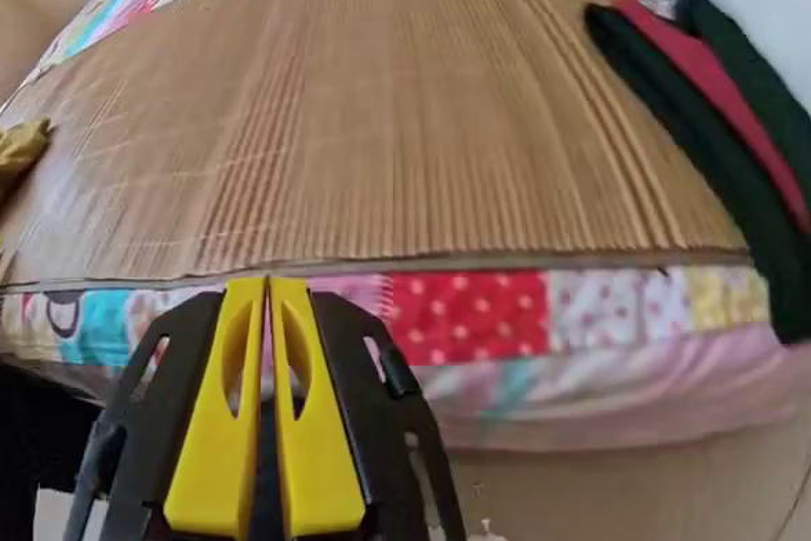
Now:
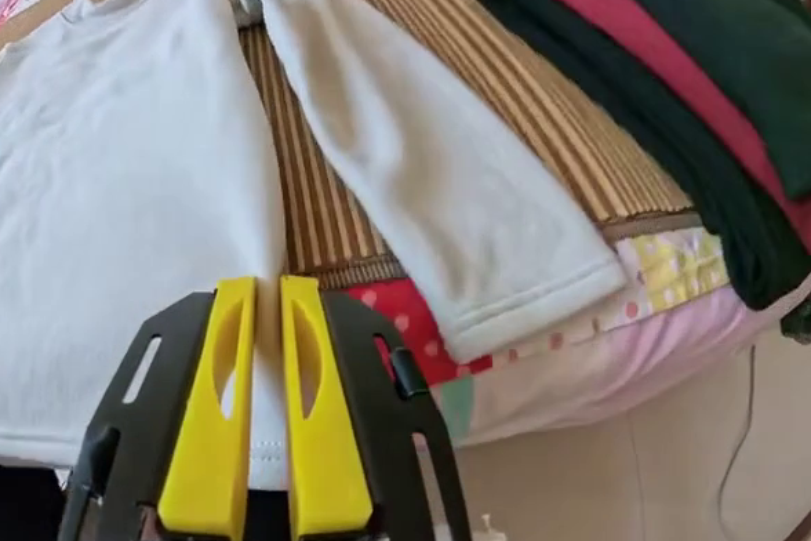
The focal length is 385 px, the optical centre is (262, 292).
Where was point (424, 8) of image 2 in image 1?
[539, 43]
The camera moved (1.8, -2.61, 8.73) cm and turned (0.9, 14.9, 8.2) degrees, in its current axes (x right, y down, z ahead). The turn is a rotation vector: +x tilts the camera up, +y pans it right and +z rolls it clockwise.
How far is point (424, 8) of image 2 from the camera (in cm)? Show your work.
In image 1: (539, 43)
Lens distortion: too large to triangulate
Estimated depth ≈ 37.3 cm
